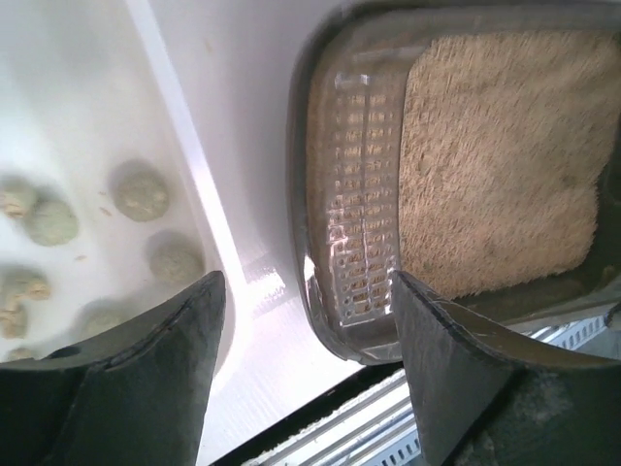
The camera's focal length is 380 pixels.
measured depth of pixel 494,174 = 338 mm
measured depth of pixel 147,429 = 77 mm
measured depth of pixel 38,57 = 224 mm
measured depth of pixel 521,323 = 350 mm
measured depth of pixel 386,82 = 231 mm
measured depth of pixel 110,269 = 272 mm
